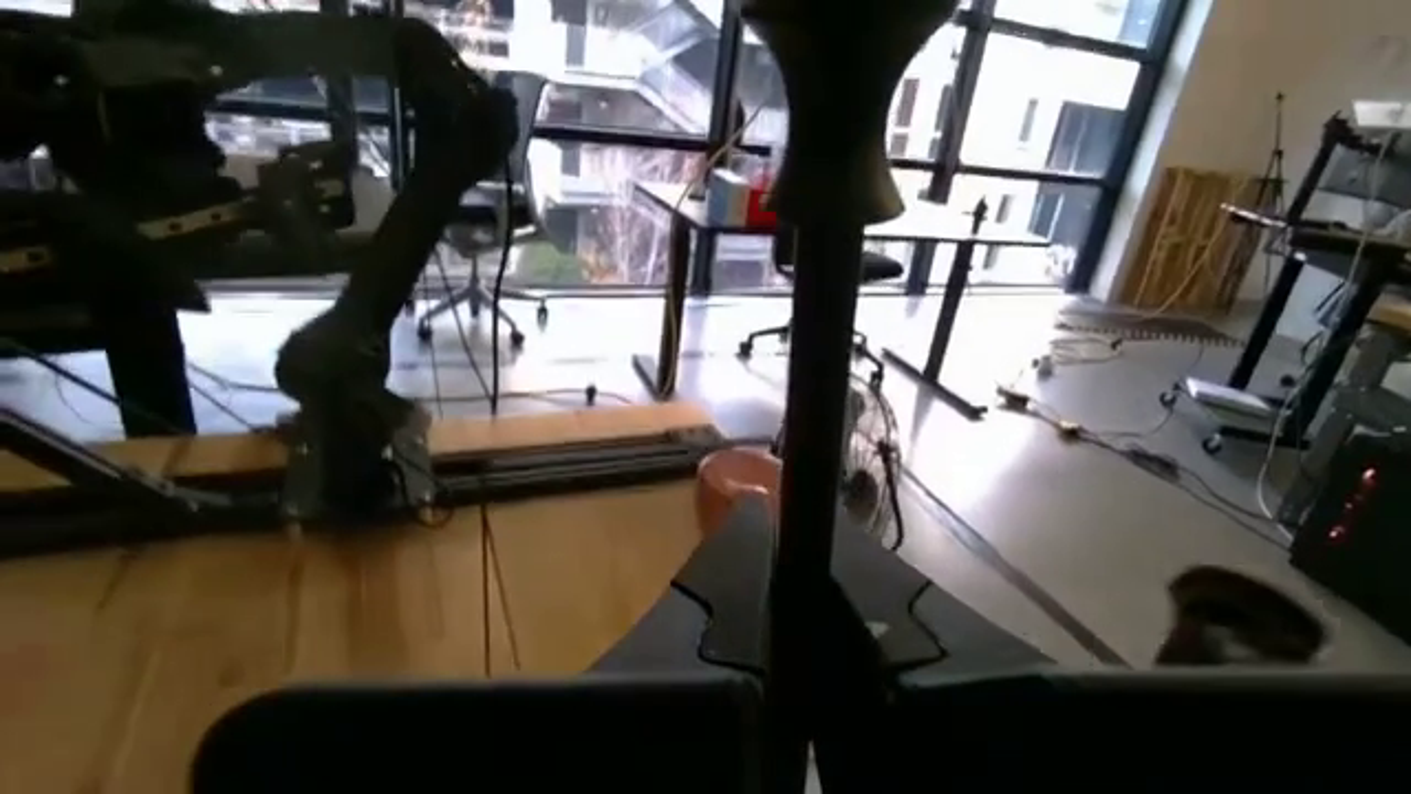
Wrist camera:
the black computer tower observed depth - 216 centimeters.
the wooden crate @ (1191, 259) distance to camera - 511 centimeters.
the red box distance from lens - 233 centimeters.
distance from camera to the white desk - 298 centimeters.
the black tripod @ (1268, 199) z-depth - 504 centimeters.
